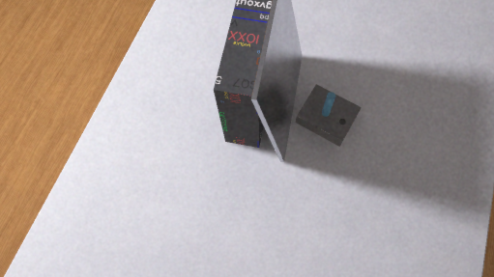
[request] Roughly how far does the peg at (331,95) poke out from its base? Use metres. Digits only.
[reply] 0.05
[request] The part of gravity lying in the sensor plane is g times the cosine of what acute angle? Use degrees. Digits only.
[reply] 70
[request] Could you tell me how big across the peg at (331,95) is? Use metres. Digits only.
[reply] 0.01
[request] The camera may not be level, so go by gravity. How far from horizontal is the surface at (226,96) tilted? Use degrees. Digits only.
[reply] 89
